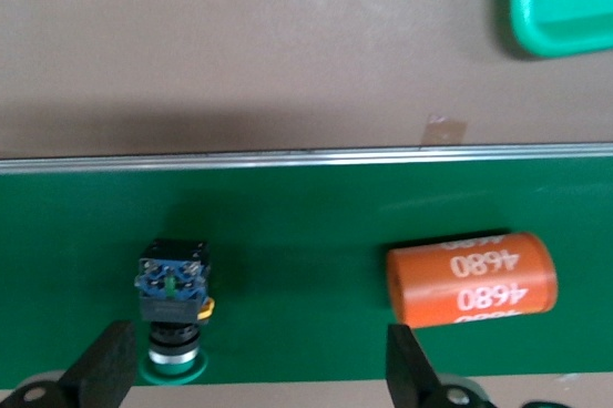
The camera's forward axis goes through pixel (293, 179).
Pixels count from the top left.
**Relative to the camera, what is the 3D location of the green-capped button? Give three values in cm along the axes x right, y down, z forward.**
(-6.5, 6.1, 23.2)

**With the camera at the origin and axes x right, y down, z forward, what are the coordinates of the orange numbered cylinder in cm?**
(9.8, 5.6, 23.6)

